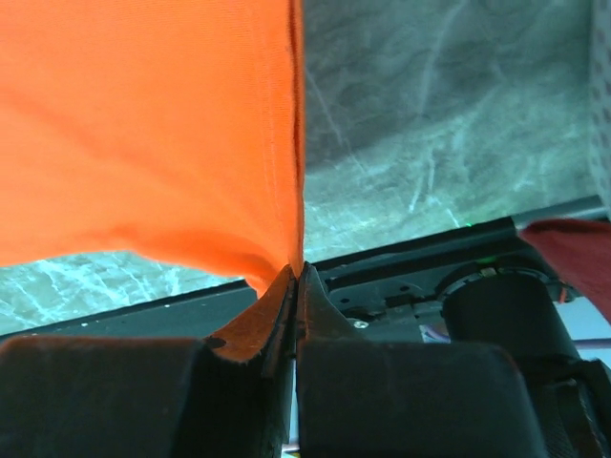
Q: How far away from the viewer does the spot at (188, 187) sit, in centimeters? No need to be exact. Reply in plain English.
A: The camera is separated from the spot at (188, 187) by 19 cm.
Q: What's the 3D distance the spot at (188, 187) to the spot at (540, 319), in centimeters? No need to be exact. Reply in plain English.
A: The spot at (540, 319) lies at a distance from the spot at (188, 187) of about 19 cm.
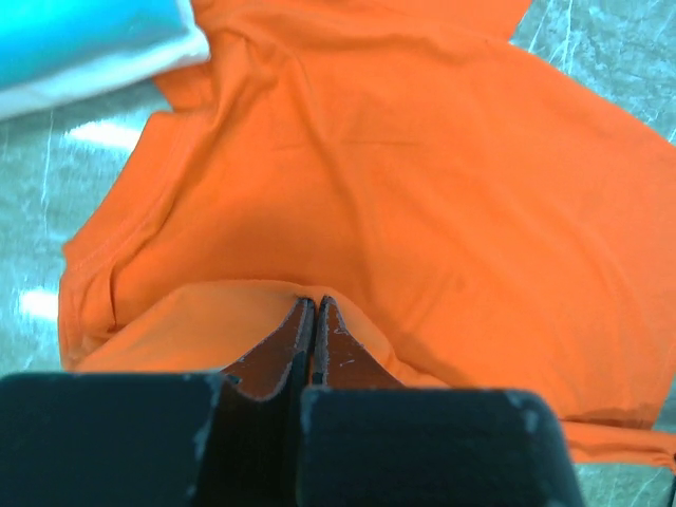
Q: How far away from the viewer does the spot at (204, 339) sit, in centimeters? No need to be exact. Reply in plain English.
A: The camera is separated from the spot at (204, 339) by 28 cm.
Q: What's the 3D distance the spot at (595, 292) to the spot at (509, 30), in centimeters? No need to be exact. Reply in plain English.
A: The spot at (509, 30) lies at a distance from the spot at (595, 292) of about 27 cm.
